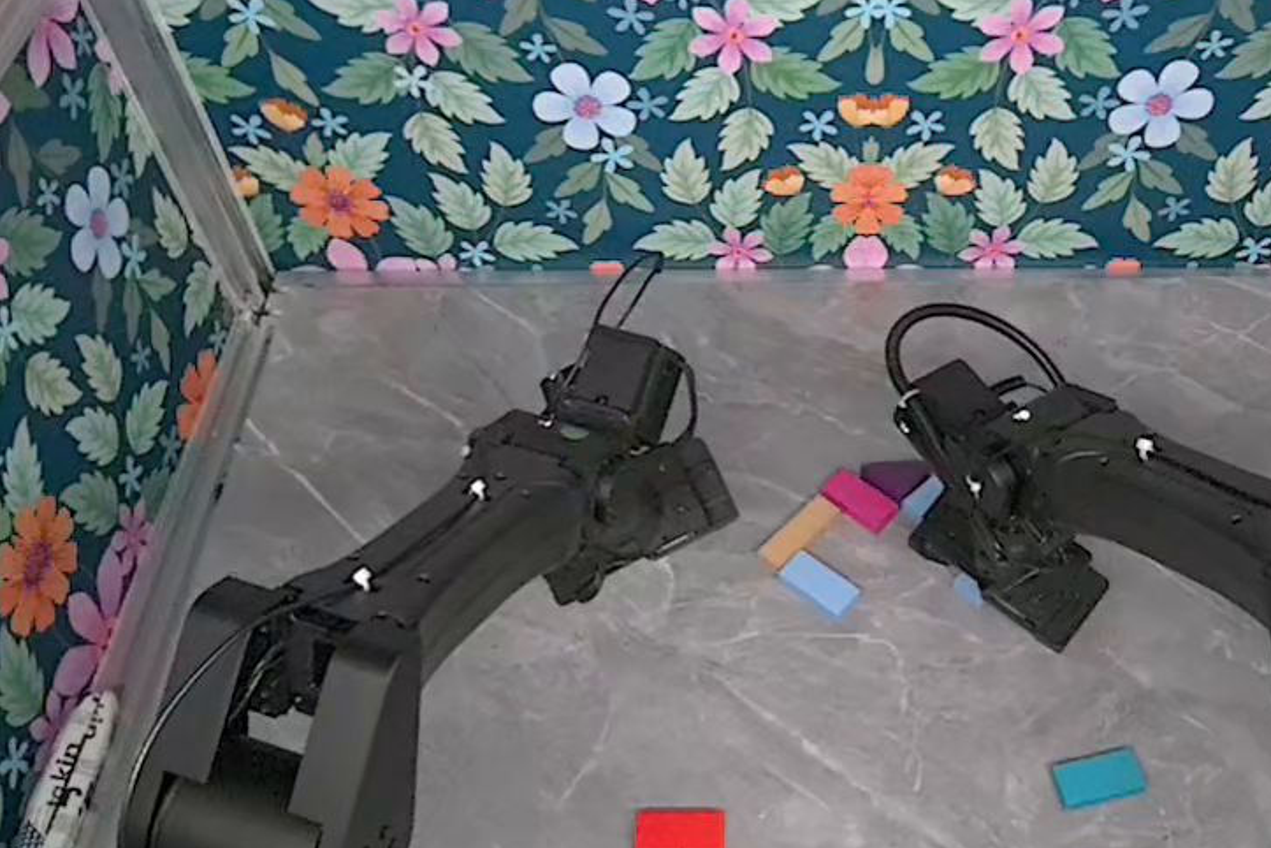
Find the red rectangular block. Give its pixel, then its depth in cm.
(656, 834), 90.3 cm
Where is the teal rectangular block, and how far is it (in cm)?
(1104, 776), 91.9 cm
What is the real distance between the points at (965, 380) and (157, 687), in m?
0.653
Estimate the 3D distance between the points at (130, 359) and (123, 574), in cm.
17.9
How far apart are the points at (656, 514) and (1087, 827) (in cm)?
37.5
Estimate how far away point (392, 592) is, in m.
0.541
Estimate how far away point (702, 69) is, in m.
1.094
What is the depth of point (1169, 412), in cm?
114.1
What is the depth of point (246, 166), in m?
1.165
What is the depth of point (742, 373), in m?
1.156
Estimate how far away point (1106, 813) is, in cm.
90.4
